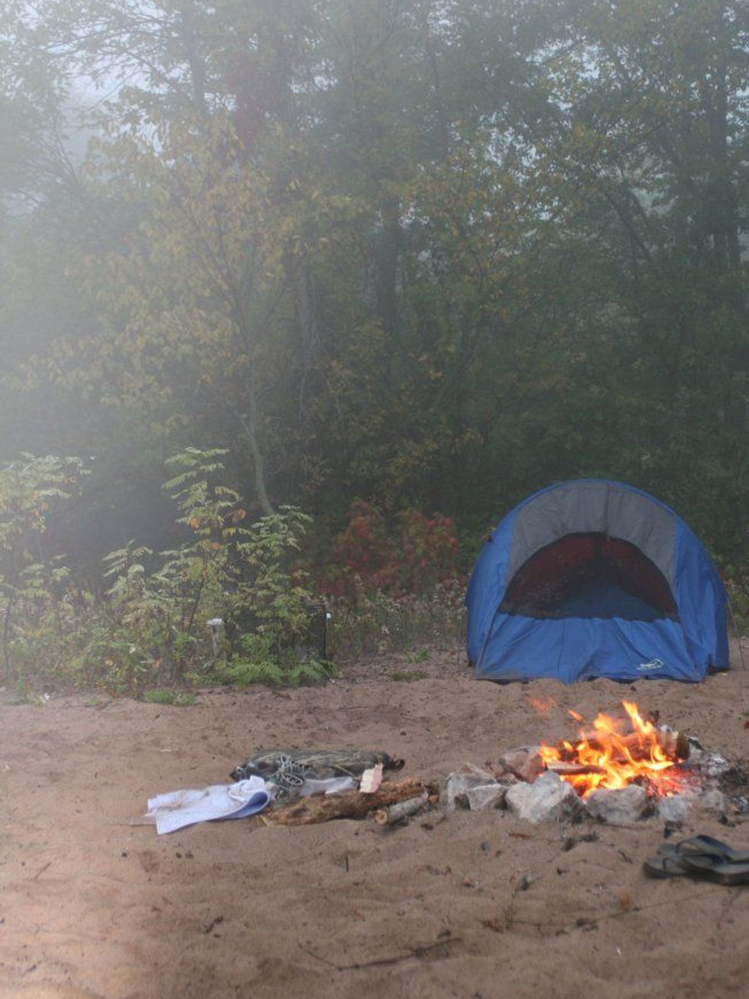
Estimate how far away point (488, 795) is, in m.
4.57
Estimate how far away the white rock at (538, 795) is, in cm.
443.4
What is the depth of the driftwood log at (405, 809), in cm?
459.0
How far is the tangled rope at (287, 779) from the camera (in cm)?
515.2
